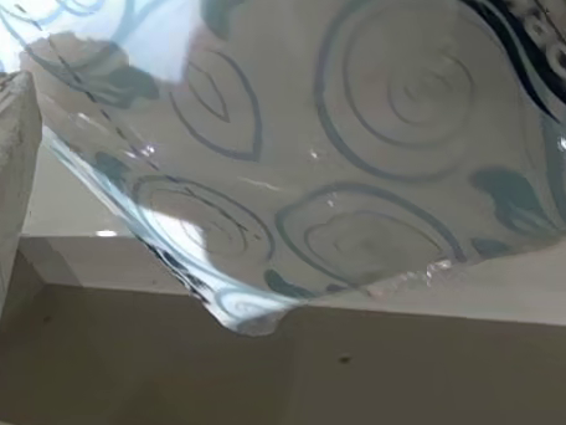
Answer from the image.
The picture puts point (312, 377) at a depth of fifty-five centimetres.
The distance from the camera to point (554, 372) is forty-seven centimetres.
Measured from the camera, point (457, 380) is forty-nine centimetres away.
Between point (229, 411) and point (20, 416), the one lying at greater depth is point (20, 416).
The z-distance from the camera to point (207, 372) is sixty centimetres.
The Euclidean distance from point (457, 380) to point (229, 411) measures sixteen centimetres.
